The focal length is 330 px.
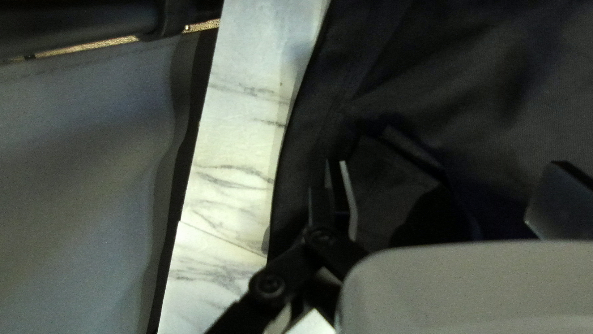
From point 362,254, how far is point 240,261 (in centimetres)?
18.8

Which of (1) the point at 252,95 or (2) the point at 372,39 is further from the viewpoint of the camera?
(1) the point at 252,95

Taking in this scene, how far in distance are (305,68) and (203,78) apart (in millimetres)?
64

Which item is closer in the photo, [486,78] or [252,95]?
[486,78]

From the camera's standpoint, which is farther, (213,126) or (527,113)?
(213,126)

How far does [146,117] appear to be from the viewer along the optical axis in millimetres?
204

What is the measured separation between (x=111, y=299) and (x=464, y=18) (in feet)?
1.022

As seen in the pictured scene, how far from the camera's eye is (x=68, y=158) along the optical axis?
158 mm

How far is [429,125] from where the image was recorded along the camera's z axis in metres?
0.179

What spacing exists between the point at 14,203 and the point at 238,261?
156mm

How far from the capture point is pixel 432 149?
0.605 feet

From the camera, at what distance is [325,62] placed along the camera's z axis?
17.7 centimetres

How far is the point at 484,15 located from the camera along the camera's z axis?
0.153m

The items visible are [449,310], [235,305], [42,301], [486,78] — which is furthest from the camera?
[42,301]

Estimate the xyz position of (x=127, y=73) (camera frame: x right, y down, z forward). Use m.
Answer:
(-0.087, -0.048, 0.174)

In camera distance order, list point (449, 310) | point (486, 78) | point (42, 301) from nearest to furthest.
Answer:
point (449, 310), point (486, 78), point (42, 301)

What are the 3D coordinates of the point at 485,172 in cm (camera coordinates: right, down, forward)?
(10.5, 0.3, 18.5)

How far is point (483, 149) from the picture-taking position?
0.179m

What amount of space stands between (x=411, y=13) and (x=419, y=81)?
3.2 centimetres

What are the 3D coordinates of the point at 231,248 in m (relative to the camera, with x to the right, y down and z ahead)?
(-0.050, 0.063, 0.259)

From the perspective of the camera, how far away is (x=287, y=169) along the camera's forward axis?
0.211 m

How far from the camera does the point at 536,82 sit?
6.32 inches

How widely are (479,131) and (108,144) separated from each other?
0.651ft
